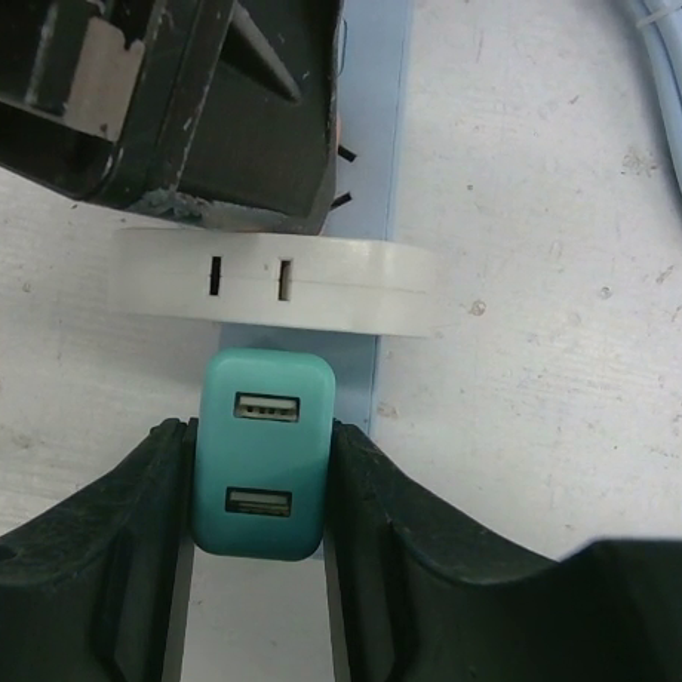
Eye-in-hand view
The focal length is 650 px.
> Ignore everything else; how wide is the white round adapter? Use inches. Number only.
0.7
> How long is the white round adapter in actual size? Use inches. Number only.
2.6
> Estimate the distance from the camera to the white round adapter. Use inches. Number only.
5.0
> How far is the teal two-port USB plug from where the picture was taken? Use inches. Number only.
4.9
